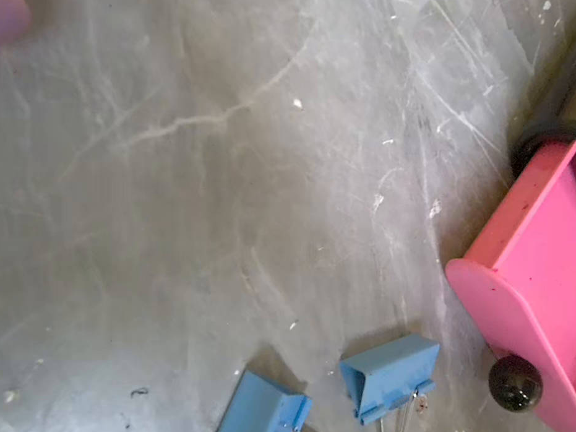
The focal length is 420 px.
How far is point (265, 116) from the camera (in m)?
0.170
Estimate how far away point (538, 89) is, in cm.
29.1
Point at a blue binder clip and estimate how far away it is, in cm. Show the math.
Position in the image: (385, 375)
Edge pixels: (384, 344), (406, 402)
Span in the image = √((406 − 384)² + (402 − 344)²) = 62 px
Actual span ≈ 3.0 cm
Depth = focal length × actual span ÷ span in the image = 420 × 3.0 ÷ 62 = 20.3 cm
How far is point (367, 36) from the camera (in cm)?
19.9
